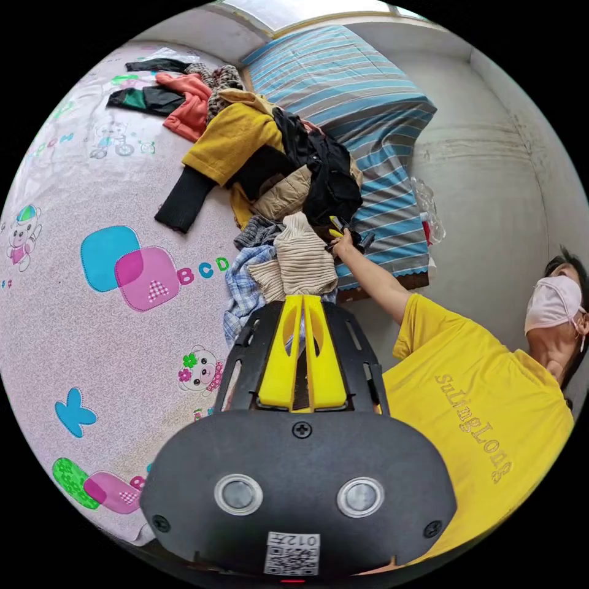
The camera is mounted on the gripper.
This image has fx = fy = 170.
Tell me how far it is between the black long pants at 327,178 and the beige ribbed sweater at 300,257. I need it in cm.
=> 36.6 cm
What's the depth to pixel 144,265? I need it in cm.
=> 24.3 cm
how far behind the checked shirt at 245,288, depth-wise, is the black long pants at 327,178? I need it in cm.
=> 12.7 cm
What is the true 3D distance from pixel 276,391 to the checked shirt at 245,288? I need it in cm.
=> 38.1 cm
Tell me the distance between the camera and the beige ribbed sweater at 300,257. I need it in cm.
=> 46.2 cm
I want to know how far pixel 276,391 is from the camera. I need it in cm.
=> 6.5 cm
In this photo, does pixel 196,351 lie less than 60 cm from the point the shot was taken from?
=> Yes
I'm checking: pixel 341,391 further than 10 cm from the camera?
=> No
